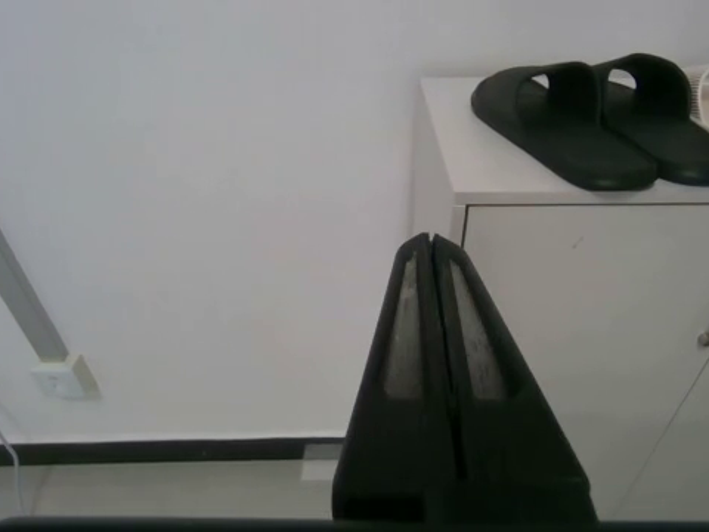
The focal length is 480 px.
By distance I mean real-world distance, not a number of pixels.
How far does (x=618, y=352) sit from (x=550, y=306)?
0.083m

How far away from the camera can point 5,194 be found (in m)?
0.541

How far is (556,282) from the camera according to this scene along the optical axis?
0.305 meters

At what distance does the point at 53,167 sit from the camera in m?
0.523

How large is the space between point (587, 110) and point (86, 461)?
894mm

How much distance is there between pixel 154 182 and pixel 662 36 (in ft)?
1.772

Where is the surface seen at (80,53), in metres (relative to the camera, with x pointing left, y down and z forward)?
(0.251, -0.194, 0.459)

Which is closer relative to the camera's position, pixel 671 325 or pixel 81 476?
pixel 671 325

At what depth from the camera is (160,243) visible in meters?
0.576

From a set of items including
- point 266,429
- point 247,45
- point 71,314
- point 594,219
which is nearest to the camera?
point 594,219

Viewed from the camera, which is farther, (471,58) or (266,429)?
(266,429)

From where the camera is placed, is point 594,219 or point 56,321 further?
point 56,321

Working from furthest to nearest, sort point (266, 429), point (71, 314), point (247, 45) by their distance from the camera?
point (266, 429) → point (71, 314) → point (247, 45)

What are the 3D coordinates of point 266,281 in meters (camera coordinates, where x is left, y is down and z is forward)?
(0.110, 0.019, 0.609)

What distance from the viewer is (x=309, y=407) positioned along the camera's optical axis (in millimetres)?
755

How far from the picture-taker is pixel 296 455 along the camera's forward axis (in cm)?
81.7

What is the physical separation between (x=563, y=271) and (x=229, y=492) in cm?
69.5

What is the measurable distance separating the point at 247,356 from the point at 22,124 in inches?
14.63

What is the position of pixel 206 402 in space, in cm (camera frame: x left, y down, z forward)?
(22.6, 20.8, 74.5)

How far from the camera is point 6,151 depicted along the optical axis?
0.514 meters

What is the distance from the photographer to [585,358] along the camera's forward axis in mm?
351

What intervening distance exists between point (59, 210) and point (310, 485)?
54.7 cm

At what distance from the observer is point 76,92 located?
18.84 inches
